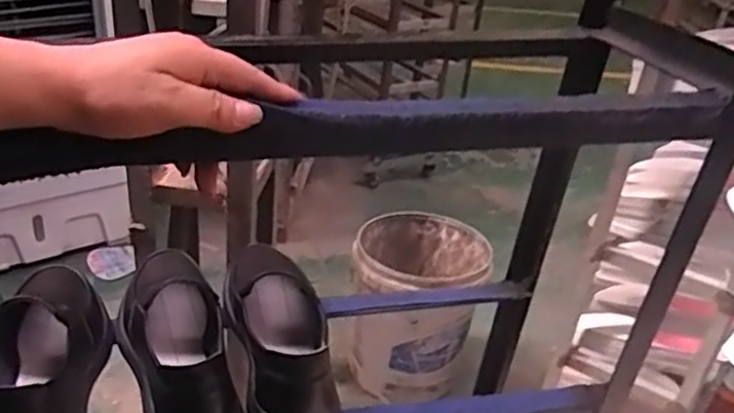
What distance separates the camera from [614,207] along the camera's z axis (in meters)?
1.193

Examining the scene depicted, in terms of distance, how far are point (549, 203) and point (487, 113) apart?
0.326m

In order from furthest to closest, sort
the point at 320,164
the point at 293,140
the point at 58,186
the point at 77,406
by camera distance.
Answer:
the point at 320,164 > the point at 58,186 > the point at 77,406 > the point at 293,140

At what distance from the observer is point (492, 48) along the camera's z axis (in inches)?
26.57

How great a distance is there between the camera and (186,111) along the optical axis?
396mm

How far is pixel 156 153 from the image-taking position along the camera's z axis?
0.421 metres

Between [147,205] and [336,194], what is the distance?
1418 millimetres

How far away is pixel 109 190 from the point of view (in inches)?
77.46

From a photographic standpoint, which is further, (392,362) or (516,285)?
(392,362)

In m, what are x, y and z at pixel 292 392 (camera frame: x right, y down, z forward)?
(-0.063, 0.156, 0.566)

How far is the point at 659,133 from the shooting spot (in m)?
0.526

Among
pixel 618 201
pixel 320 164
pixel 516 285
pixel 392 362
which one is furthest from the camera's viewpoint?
pixel 320 164

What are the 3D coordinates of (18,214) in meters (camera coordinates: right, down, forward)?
(-0.974, 0.019, 1.840)

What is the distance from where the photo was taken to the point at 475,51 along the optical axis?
2.184ft

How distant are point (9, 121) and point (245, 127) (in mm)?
137

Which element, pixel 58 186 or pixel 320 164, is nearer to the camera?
pixel 58 186

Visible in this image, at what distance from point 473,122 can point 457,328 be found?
1.147 meters

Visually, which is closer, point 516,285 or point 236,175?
point 516,285

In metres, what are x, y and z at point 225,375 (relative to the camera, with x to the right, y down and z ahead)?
(-0.118, 0.140, 0.556)

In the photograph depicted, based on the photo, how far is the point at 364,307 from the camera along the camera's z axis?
774mm

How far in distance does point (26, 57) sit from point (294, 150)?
0.554ft

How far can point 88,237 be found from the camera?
77.99 inches

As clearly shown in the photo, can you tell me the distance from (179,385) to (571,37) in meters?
0.480
